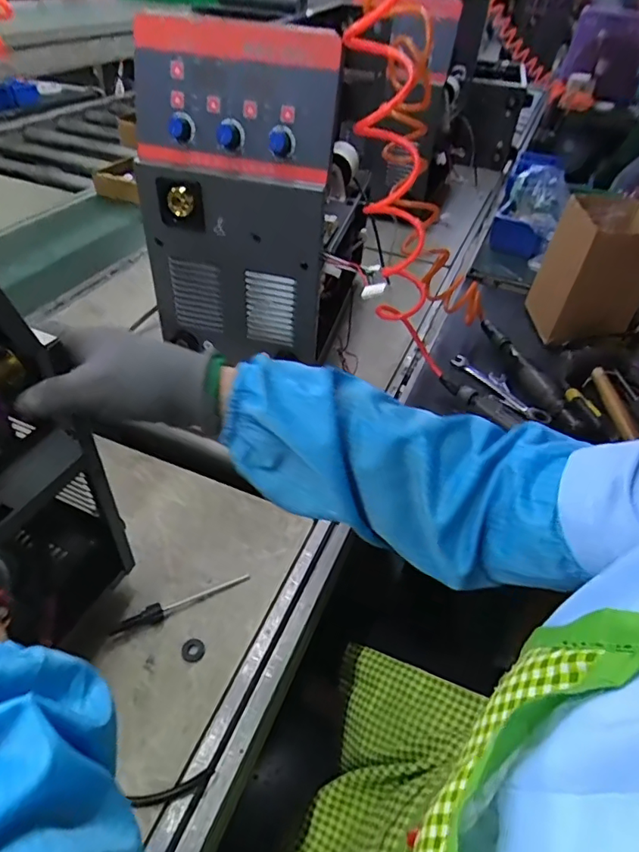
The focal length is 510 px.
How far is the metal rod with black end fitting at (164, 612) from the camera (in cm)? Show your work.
Edges: (121, 634), (245, 574)
Physical span ≈ 14.5 cm
Apparent span = √((245 − 121)² + (634 − 574)²) = 138 px
Distance from the camera = focal length × physical span ÷ apparent span = 510 × 14.5 ÷ 138 = 53.6 cm
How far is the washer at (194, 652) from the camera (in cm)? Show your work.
Edges: (193, 638), (193, 663)
Physical span ≈ 2.5 cm
Apparent span = 663 − 638 = 25 px
Distance from the camera = focal length × physical span ÷ apparent span = 510 × 2.5 ÷ 25 = 51.0 cm
